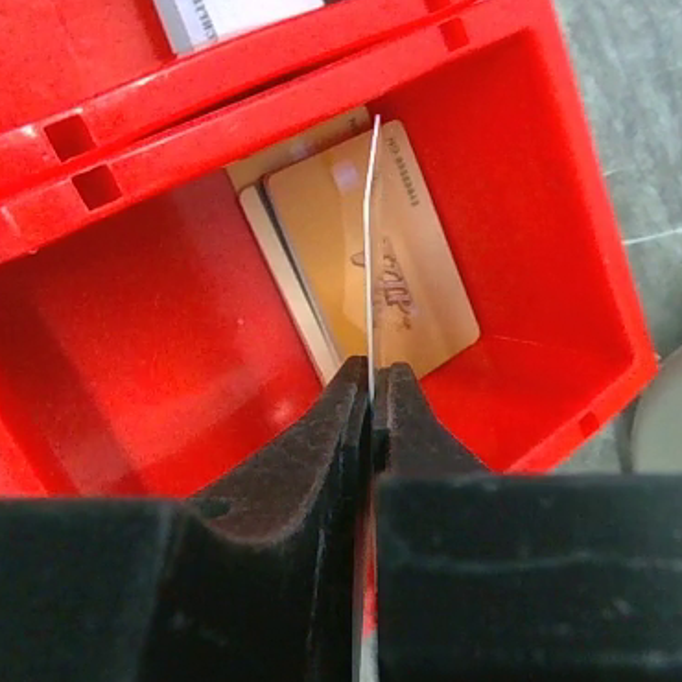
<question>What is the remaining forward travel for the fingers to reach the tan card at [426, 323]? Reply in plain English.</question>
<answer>71 millimeters or so.</answer>
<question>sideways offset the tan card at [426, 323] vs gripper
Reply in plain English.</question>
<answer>Best guess: 10 millimeters right.</answer>
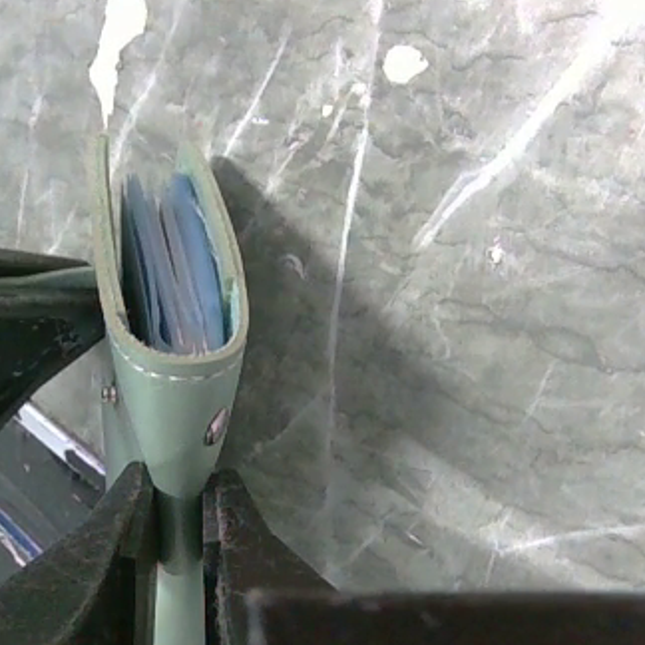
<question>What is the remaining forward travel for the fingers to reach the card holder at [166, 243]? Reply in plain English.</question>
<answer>32 millimeters or so.</answer>
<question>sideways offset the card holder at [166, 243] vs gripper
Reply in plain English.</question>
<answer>Best guess: 7 millimeters left.</answer>
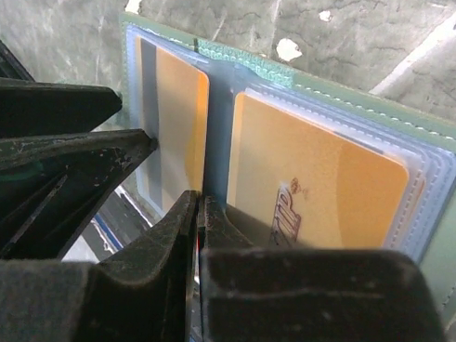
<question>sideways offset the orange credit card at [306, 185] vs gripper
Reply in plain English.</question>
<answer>Best guess: 30 millimeters right.</answer>
